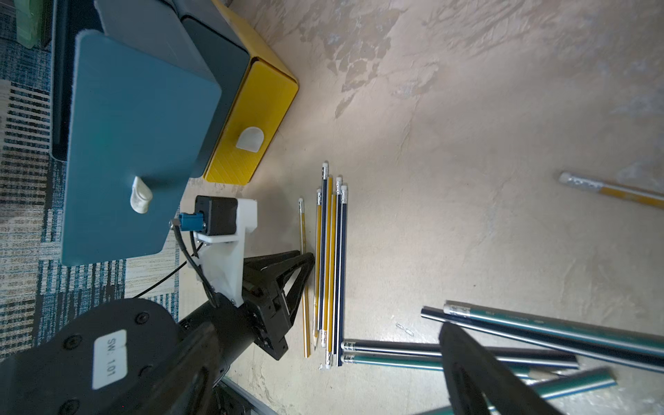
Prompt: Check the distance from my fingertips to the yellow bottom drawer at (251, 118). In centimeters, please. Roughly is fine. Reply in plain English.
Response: The separation between the fingertips and the yellow bottom drawer at (251, 118) measures 30 cm.

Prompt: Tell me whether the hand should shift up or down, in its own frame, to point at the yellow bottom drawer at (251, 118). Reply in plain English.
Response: In the end effector's frame, pointing straight at the yellow bottom drawer at (251, 118) requires the gripper to move up.

